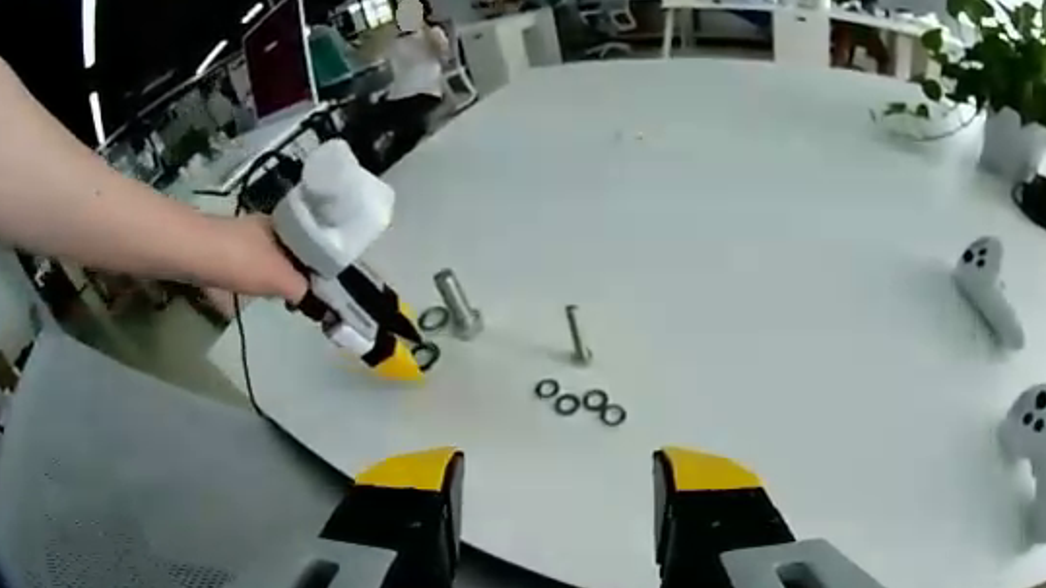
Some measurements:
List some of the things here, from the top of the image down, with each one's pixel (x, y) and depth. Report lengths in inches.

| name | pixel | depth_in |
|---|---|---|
| white desk | [497, 51] | 125.0 |
| large silver metal bolt | [466, 321] | 14.5 |

